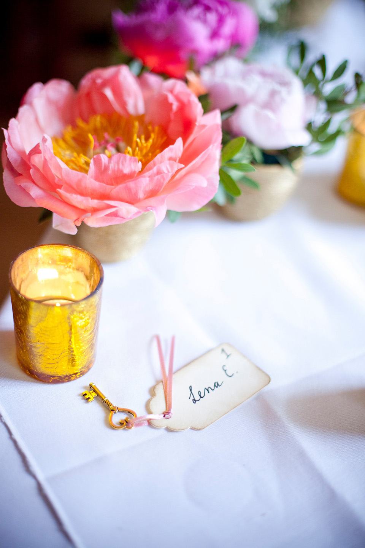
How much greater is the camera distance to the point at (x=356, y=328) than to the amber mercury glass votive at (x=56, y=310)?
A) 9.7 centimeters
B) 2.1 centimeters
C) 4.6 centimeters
A
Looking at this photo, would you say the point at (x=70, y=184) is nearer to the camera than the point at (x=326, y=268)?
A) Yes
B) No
A
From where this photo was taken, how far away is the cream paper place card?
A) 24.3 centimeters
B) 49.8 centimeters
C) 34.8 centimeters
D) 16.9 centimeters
C
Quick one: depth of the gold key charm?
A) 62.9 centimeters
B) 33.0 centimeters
B
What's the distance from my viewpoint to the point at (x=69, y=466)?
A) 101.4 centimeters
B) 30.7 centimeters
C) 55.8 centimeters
B
